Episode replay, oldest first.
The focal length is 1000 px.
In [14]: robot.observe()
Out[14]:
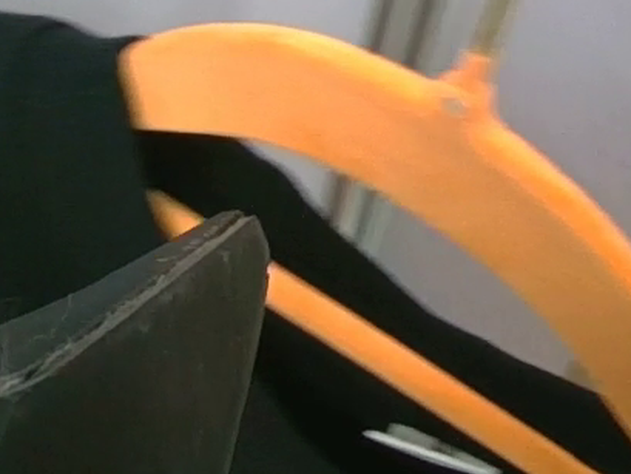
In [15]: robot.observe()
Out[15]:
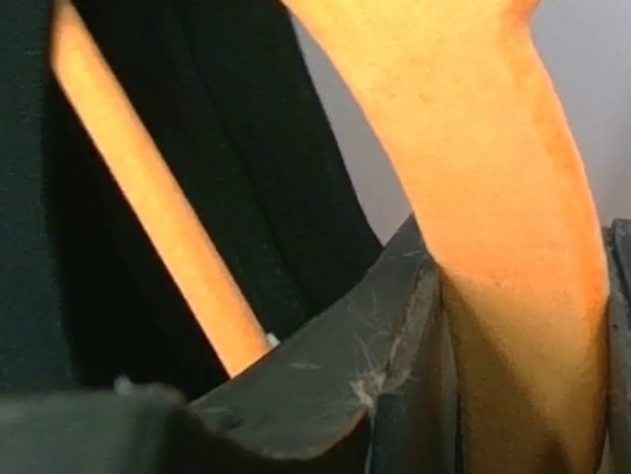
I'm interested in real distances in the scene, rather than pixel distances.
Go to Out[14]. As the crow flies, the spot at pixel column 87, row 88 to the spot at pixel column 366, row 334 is 7 cm.
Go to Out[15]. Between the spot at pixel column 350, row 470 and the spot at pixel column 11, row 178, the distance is 10 cm.
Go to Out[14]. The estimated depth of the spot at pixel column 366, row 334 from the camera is 19 cm.
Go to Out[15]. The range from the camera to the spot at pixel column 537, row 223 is 11 cm.
